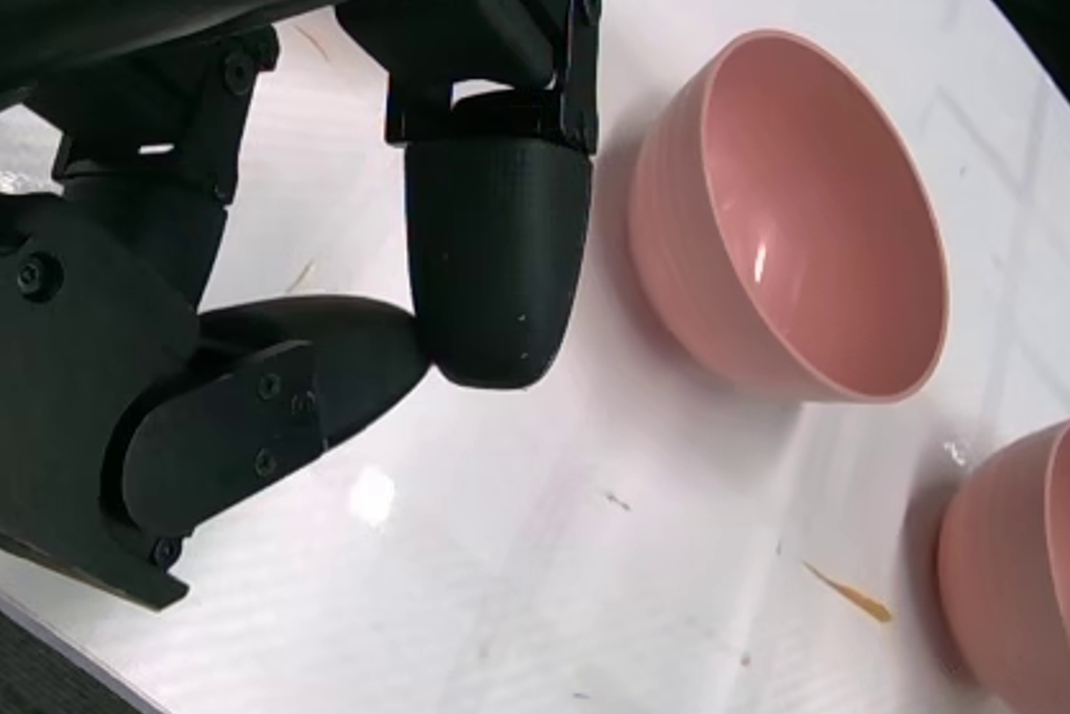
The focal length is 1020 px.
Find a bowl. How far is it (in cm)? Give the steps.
Pixel: (787, 249)
Opposite edges: (672, 103), (923, 383)
Apparent size = sqrt((923 - 672)**2 + (383 - 103)**2) = 376 px
True size ~ 12.1 cm
Depth = focal length * true size / apparent size = 1020 * 12.1 / 376 = 32.8 cm
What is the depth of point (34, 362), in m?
0.087
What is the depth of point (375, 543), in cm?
24.4
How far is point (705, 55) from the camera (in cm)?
39.4
